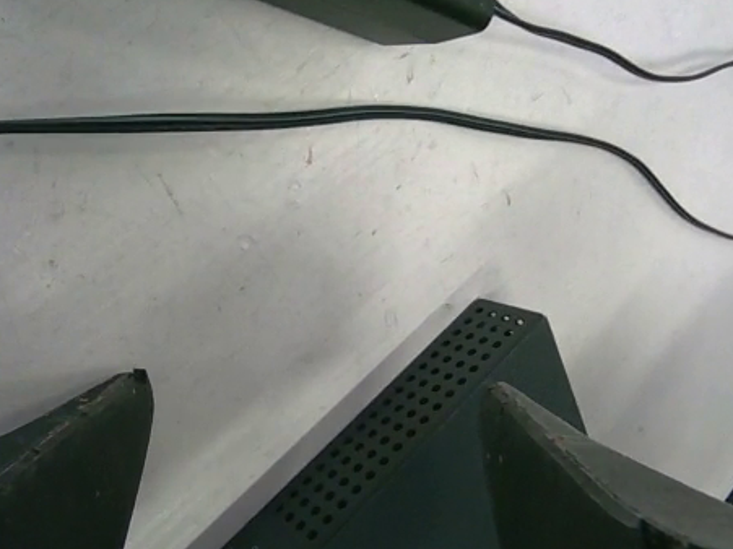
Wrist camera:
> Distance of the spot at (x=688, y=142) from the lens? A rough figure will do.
27 cm
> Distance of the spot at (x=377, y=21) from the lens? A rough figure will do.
15 cm
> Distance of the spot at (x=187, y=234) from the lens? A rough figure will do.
15 cm
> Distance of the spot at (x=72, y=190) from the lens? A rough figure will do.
14 cm
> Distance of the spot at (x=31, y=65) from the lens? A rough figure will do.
13 cm
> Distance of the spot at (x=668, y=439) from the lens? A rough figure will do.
30 cm
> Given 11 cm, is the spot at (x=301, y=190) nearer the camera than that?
no
